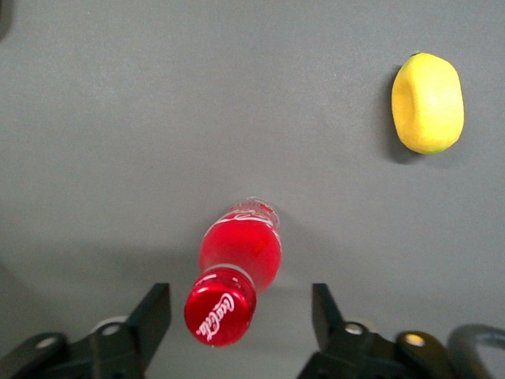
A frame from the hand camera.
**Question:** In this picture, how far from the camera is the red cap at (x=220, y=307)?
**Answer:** Approximately 0.112m.

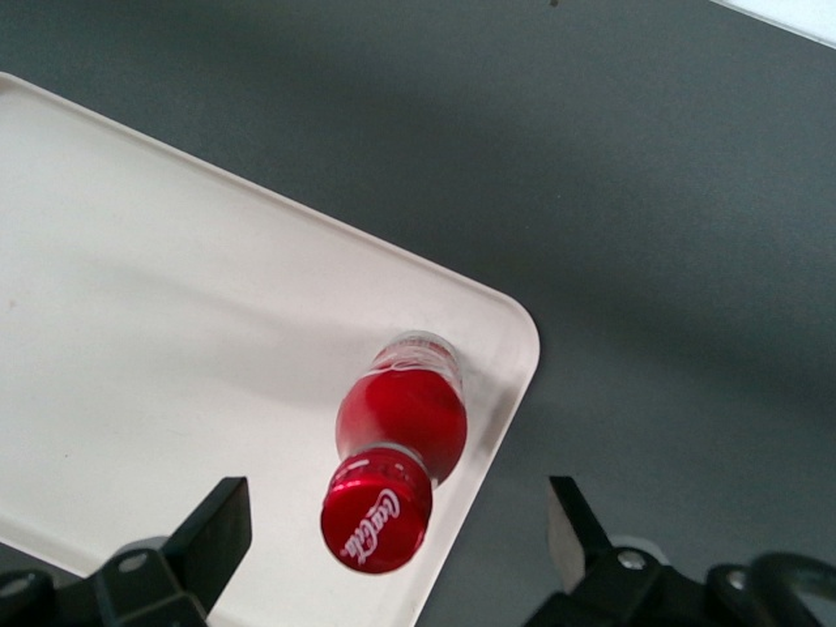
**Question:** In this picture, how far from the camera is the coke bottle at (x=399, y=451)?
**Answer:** Approximately 0.139m.

